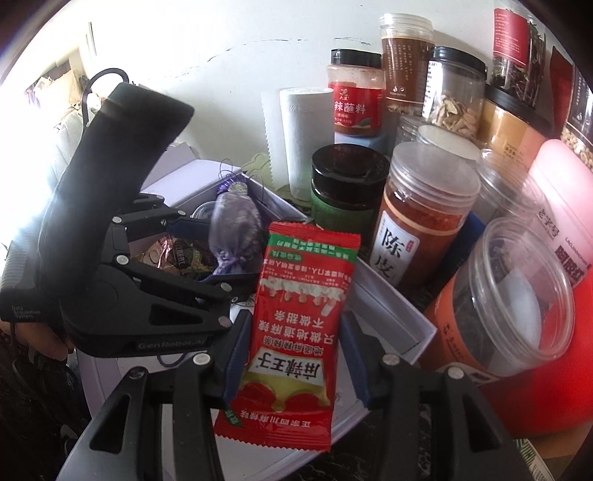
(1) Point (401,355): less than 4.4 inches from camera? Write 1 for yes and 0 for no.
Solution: 0
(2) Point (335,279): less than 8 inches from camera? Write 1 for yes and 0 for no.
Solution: 1
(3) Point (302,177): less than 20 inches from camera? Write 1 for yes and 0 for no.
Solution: 1
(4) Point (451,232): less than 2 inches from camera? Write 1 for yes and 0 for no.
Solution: 0
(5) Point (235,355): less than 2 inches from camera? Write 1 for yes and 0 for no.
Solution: 0
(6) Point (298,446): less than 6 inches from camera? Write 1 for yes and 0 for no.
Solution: 1
